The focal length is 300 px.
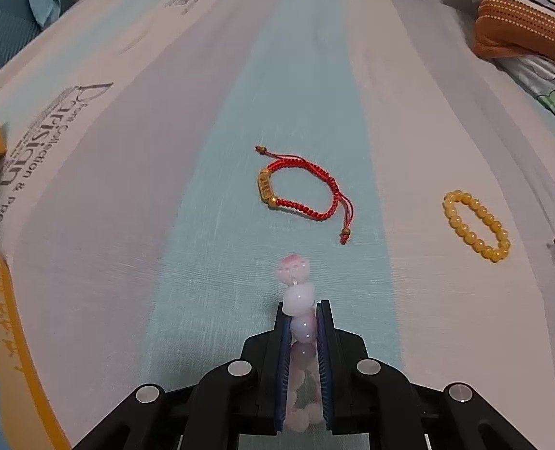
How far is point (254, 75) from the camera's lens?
33.6cm

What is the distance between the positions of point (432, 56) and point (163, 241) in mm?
566

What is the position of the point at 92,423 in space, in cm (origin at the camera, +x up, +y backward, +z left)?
(-11.4, -12.2, 11.3)

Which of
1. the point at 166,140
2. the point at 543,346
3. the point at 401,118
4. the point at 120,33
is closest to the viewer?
the point at 543,346

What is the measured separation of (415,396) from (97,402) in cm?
17.1

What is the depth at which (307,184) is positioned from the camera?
0.759ft

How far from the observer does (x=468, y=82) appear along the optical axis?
0.416m

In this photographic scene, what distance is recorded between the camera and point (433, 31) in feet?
1.775

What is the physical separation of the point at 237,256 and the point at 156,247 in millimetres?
57

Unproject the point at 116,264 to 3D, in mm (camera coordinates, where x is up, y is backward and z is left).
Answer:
(-25, -182, 111)

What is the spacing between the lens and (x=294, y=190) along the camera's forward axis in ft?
0.747

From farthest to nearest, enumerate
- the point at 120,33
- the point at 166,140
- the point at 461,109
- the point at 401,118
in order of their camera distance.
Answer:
the point at 120,33 > the point at 461,109 > the point at 401,118 > the point at 166,140

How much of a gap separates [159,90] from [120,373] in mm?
307

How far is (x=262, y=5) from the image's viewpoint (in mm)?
526

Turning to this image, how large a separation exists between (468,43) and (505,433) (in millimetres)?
847

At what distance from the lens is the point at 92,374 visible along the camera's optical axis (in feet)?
0.457

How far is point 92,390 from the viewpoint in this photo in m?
0.133

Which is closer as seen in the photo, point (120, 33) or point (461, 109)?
point (461, 109)

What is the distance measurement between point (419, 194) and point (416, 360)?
0.465 feet

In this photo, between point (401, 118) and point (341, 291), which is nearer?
point (341, 291)

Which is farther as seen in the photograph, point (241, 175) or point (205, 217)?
point (241, 175)

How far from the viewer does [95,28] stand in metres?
0.483

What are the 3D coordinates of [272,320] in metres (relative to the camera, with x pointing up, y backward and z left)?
(-0.055, -0.166, 0.004)
